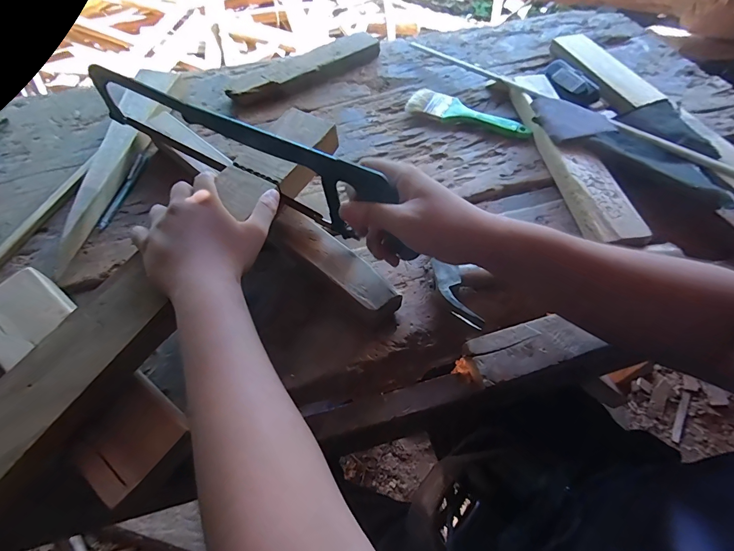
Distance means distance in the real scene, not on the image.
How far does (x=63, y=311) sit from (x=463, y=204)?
16.16 inches

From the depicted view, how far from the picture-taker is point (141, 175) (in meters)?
0.54

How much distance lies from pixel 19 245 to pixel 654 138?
84.6cm

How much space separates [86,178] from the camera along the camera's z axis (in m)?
0.48

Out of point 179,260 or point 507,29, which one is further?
point 507,29

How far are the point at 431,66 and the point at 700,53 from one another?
1115mm

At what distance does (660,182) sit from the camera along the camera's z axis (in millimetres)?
445

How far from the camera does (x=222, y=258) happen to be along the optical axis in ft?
1.03

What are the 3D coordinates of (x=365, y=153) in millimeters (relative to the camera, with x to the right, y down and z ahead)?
(-2, -185, 555)

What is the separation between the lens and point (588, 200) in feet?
1.47

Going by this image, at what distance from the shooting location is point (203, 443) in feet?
0.73

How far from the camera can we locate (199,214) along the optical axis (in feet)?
1.08

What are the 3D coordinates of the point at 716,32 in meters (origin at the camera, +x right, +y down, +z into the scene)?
(1.038, -0.722, 1.086)

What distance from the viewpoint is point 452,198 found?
1.006 ft

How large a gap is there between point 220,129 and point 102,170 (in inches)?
9.64

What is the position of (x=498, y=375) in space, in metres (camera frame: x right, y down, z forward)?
(0.129, 0.098, 0.359)

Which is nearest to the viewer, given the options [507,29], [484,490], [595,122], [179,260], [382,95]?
[179,260]

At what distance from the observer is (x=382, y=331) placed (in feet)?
1.28

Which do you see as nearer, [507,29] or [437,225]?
[437,225]

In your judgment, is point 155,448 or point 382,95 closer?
point 155,448

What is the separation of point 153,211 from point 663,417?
4.195 feet

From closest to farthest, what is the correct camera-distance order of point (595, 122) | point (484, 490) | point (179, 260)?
point (179, 260), point (484, 490), point (595, 122)

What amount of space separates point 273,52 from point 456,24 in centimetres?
124.0
